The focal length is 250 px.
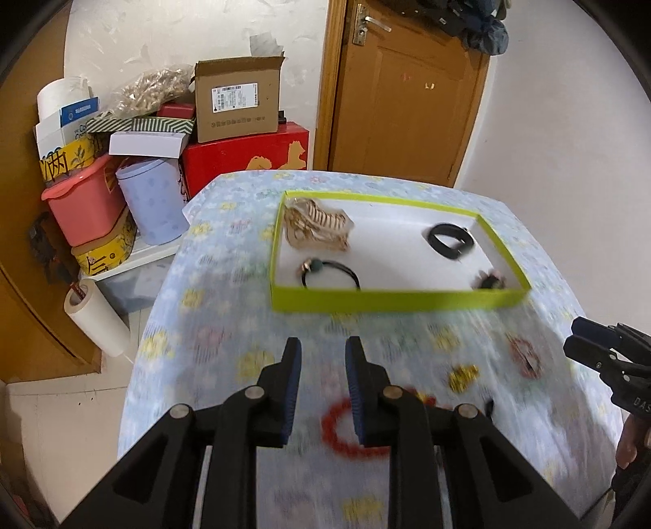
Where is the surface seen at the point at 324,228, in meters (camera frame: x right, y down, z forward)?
(0.003, -0.048, 0.231)

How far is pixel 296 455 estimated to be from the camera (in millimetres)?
129

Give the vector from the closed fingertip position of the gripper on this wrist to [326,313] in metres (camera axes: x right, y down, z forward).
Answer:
(0.004, -0.007, 0.075)

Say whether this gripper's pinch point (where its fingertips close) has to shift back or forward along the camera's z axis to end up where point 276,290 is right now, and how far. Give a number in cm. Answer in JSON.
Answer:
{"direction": "forward", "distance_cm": 5.4}

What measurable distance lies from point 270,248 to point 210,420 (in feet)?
0.681

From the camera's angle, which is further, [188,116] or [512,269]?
[188,116]

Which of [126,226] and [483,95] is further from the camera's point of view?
[483,95]

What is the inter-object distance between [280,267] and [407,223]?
0.184 meters

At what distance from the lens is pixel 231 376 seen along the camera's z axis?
0.532ft

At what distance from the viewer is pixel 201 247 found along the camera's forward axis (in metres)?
0.252

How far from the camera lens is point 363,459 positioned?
0.426 feet

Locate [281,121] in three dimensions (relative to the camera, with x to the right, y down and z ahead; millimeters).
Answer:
(-142, -548, 739)

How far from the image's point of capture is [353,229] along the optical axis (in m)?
0.292

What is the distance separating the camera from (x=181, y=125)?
476 mm

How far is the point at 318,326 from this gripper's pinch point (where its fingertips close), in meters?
0.068

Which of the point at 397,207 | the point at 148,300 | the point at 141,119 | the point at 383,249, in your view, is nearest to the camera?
the point at 383,249

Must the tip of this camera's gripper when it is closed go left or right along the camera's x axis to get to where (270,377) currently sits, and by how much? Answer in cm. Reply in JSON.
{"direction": "left", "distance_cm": 1.9}

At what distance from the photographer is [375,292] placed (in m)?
0.188

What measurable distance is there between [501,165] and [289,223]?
139.4 centimetres

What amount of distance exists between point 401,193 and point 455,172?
3.922 ft

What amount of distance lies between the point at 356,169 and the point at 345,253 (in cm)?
87.5

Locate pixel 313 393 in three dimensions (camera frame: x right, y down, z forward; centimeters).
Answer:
(-0.6, 7.9, 16.0)

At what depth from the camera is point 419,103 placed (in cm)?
84.2

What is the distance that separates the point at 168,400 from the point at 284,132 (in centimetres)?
75.8

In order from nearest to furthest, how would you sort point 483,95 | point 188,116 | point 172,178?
point 188,116 → point 172,178 → point 483,95

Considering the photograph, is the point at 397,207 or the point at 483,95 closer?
the point at 397,207

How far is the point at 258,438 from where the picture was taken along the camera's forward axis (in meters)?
0.065
